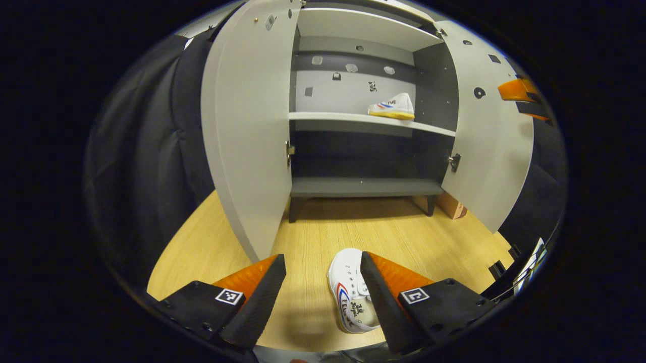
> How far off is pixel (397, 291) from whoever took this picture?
Somewhere near 2.8 in.
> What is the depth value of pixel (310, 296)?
The depth is 9.4 in.
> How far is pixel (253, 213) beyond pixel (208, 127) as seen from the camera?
Estimated 3.3 in.
